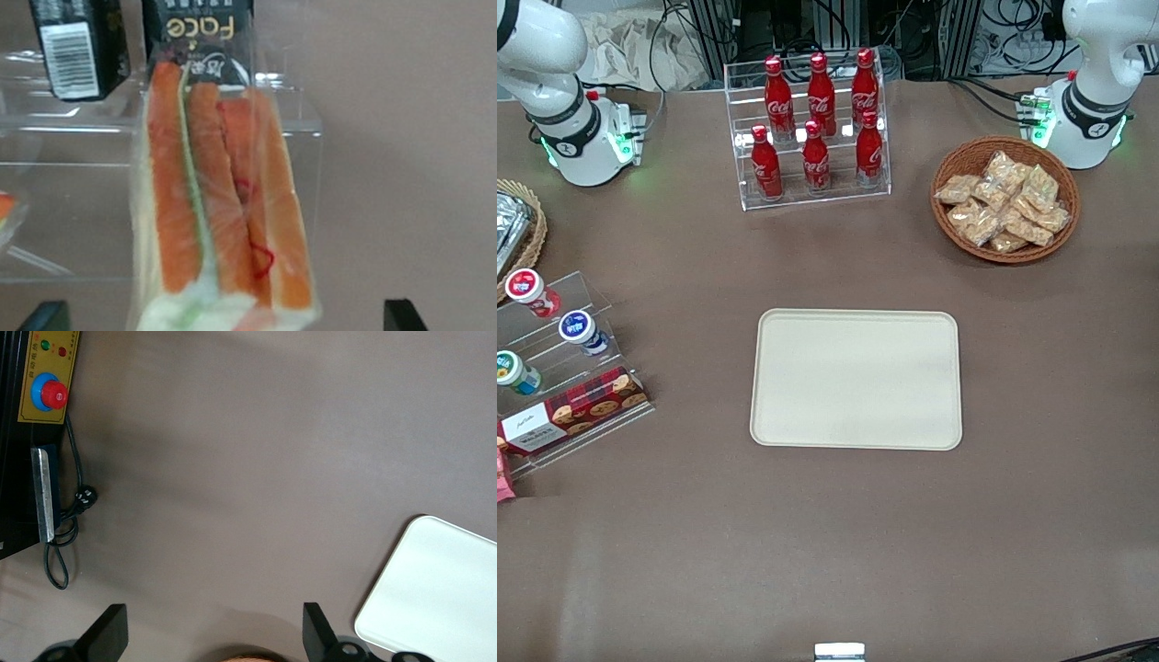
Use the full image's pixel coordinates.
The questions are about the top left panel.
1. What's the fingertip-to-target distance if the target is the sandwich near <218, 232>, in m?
Approximately 0.022 m
